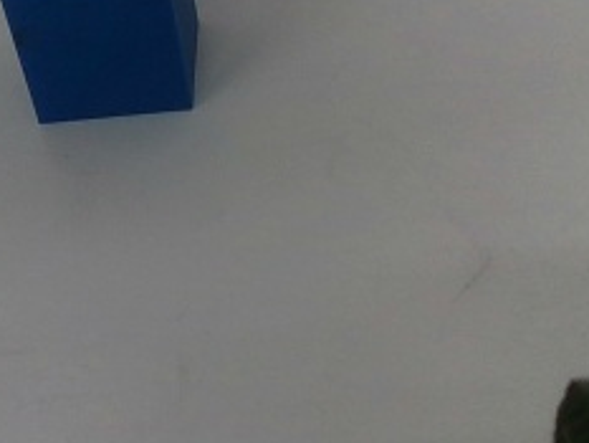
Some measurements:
Point column 271, row 112 to the cube at pixel column 97, row 8, how far? Reply in plain English. The straight-line distance between point column 271, row 112 and the cube at pixel column 97, row 8 is 2.5 inches.
how far away is point column 271, row 112 from the camera in this shot
Reply in plain English. Point column 271, row 112 is at a depth of 13.8 inches.
Compare point column 557, row 358 with the cube at pixel column 97, row 8: which one is closer to the camera? Reply in plain English. Between point column 557, row 358 and the cube at pixel column 97, row 8, the one closer to the camera is point column 557, row 358.
In this image, is point column 254, row 13 over 7 inches away from the camera? yep
I'd like the distance from the camera to point column 395, row 193. Reply in plain English. Relative to the camera, point column 395, row 193 sits at a depth of 12.5 inches.
I need the actual distance from point column 254, row 13 to point column 557, row 358, not the on-screen one. Reply in plain English. Measured in 3D, the distance from point column 254, row 13 to point column 557, row 358 is 6.9 inches.
Is point column 61, row 193 more distant from the camera than 17 inches? nope
Find the depth of point column 390, row 135. Reply in plain English. In camera coordinates, point column 390, row 135 has a depth of 13.3 inches.
